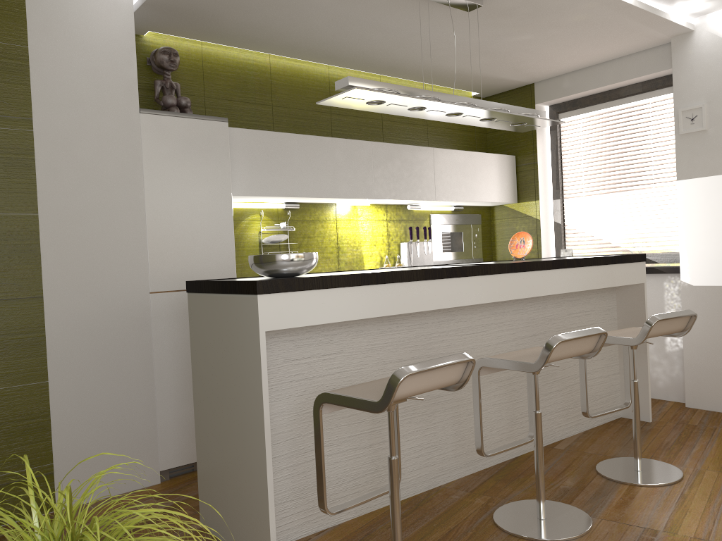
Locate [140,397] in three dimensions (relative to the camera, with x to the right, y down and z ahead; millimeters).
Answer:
(-1205, 696, 3421)

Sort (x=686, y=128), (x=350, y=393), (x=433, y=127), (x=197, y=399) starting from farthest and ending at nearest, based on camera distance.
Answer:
(x=433, y=127) > (x=686, y=128) > (x=197, y=399) > (x=350, y=393)

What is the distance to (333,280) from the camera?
2.57 m

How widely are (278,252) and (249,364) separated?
212 centimetres

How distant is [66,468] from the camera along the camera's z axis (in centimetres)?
318

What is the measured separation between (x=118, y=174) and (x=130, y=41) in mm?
736

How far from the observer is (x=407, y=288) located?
2.84 metres

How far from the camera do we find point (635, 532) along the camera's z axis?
2.61m

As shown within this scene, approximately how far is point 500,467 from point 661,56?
10.8ft

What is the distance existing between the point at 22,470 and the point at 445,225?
148 inches

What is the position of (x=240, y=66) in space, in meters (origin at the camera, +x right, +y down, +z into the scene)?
(-0.84, -1.42, 4.35)

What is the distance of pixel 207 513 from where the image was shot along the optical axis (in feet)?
9.25

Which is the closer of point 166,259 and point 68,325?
point 68,325

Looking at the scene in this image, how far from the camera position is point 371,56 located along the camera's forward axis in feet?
14.9

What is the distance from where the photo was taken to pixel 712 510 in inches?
109

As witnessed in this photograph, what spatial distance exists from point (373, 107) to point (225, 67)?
151 cm

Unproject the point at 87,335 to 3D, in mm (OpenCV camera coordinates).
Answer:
(-1422, 339, 3255)

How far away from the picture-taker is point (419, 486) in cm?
314

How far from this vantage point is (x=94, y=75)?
330 centimetres

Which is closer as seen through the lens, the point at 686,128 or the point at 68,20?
the point at 68,20

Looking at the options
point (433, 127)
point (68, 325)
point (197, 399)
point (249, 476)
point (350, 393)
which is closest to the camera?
point (350, 393)

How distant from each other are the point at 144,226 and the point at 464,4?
2.21m
